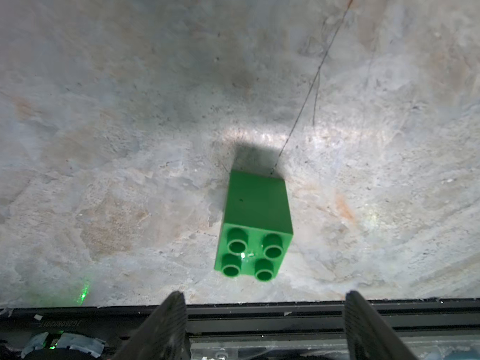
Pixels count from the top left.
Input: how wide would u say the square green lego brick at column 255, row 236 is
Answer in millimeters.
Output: 32 millimeters.
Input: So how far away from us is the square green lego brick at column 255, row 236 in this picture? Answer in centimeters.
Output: 10.9 centimeters.
